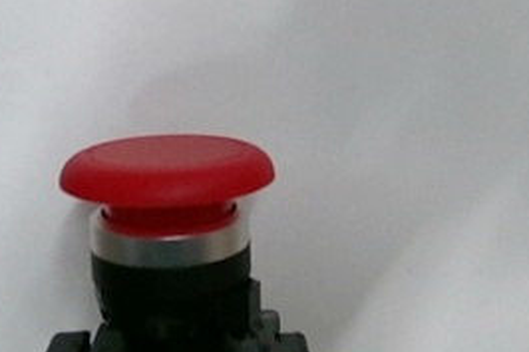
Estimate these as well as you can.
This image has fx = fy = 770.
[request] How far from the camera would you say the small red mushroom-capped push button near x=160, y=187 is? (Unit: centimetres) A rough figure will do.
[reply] It's roughly 13 cm from the lens.
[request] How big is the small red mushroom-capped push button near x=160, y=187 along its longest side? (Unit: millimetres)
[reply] That's around 35 mm.
